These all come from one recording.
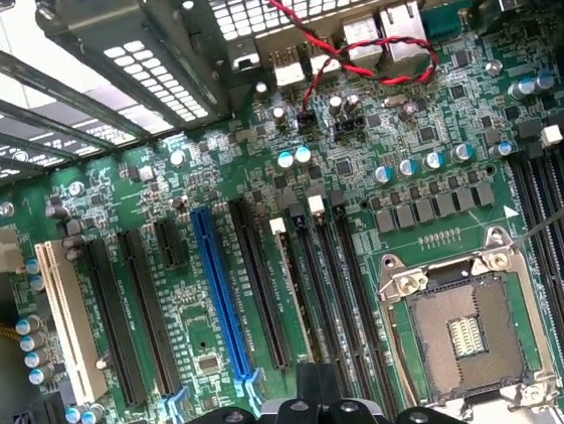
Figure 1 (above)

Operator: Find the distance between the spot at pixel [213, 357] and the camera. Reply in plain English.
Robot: The distance from the camera to the spot at pixel [213, 357] is 20.9 centimeters.
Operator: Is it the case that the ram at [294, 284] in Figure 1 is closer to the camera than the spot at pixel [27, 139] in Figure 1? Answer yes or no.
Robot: No
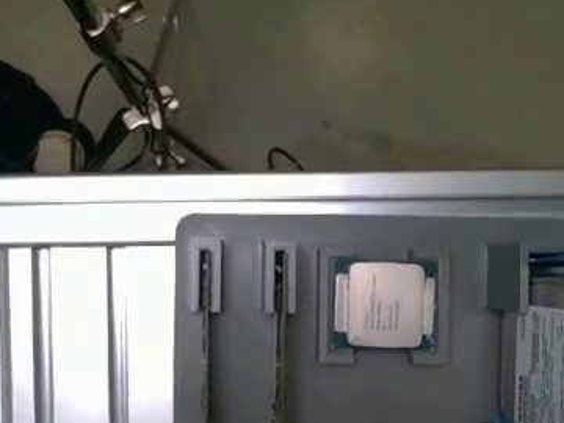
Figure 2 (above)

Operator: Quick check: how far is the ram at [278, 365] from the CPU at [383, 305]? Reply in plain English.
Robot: The distance from the ram at [278, 365] to the CPU at [383, 305] is 5.9 centimeters.
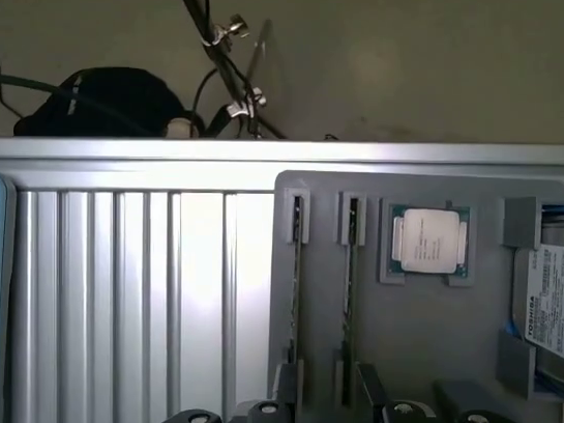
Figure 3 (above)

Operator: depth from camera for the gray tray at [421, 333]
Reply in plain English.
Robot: The camera's distance to the gray tray at [421, 333] comes out to 27.7 centimeters.
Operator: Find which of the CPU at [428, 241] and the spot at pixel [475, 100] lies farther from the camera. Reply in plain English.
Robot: Ranking the CPU at [428, 241] and the spot at pixel [475, 100] by depth, the farther comes out as the spot at pixel [475, 100].
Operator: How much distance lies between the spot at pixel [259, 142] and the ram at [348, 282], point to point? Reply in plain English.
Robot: The spot at pixel [259, 142] and the ram at [348, 282] are 11.6 centimeters apart.
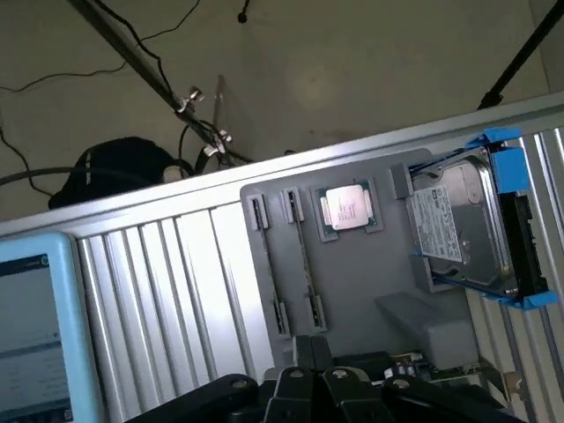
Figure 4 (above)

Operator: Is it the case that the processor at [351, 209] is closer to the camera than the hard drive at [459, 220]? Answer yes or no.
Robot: No
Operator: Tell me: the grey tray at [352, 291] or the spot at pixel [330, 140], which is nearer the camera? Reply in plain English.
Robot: Weighing the grey tray at [352, 291] against the spot at pixel [330, 140] for camera distance, the nearer is the grey tray at [352, 291].
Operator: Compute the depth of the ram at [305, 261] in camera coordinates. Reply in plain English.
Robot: The camera's distance to the ram at [305, 261] comes out to 34.8 centimeters.
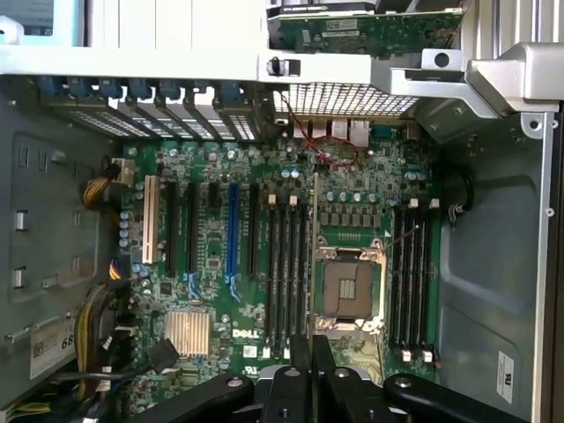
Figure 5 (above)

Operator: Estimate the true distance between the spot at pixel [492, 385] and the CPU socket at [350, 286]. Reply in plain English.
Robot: The spot at pixel [492, 385] and the CPU socket at [350, 286] are 13.9 centimeters apart.
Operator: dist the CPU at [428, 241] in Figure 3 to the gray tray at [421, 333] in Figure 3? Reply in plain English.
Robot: The distance from the CPU at [428, 241] in Figure 3 to the gray tray at [421, 333] in Figure 3 is 6.6 centimeters.
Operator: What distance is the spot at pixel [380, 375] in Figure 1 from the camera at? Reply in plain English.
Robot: From where the picture was taken, the spot at pixel [380, 375] in Figure 1 is about 19.9 centimeters away.
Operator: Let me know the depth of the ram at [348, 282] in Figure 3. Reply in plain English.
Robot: In camera coordinates, the ram at [348, 282] in Figure 3 has a depth of 27.2 centimeters.
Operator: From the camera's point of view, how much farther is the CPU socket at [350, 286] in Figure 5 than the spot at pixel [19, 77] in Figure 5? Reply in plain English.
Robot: The front-to-back separation from the spot at pixel [19, 77] in Figure 5 back to the CPU socket at [350, 286] in Figure 5 is 12.6 centimeters.
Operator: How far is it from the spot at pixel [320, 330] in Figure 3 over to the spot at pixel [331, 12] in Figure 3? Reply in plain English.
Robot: The distance separating the spot at pixel [320, 330] in Figure 3 and the spot at pixel [331, 12] in Figure 3 is roughly 109.5 centimeters.
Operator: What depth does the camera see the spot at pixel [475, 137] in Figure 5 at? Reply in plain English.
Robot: The spot at pixel [475, 137] in Figure 5 has a depth from the camera of 25.9 centimeters.
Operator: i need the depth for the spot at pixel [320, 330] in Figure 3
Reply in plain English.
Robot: The z-distance from the camera to the spot at pixel [320, 330] in Figure 3 is 27.6 centimeters.
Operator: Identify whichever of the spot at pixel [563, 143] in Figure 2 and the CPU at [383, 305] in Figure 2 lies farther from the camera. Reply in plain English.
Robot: Between the spot at pixel [563, 143] in Figure 2 and the CPU at [383, 305] in Figure 2, the greater distance from the camera belongs to the spot at pixel [563, 143] in Figure 2.
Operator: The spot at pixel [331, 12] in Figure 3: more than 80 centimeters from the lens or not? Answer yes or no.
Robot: Yes
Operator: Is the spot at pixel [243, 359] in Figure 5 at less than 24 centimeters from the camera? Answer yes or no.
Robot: No
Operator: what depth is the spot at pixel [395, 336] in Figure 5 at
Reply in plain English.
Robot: The image puts the spot at pixel [395, 336] in Figure 5 at a depth of 34.7 centimeters.
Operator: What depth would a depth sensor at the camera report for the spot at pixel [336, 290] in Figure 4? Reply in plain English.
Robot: The z-distance from the camera to the spot at pixel [336, 290] in Figure 4 is 35.8 centimeters.
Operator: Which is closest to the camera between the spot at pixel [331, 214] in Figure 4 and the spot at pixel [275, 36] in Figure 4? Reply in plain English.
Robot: Checking the spot at pixel [331, 214] in Figure 4 against the spot at pixel [275, 36] in Figure 4, the one with less depth is the spot at pixel [331, 214] in Figure 4.
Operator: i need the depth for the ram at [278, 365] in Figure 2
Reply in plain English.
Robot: The camera is separated from the ram at [278, 365] in Figure 2 by 29.8 centimeters.
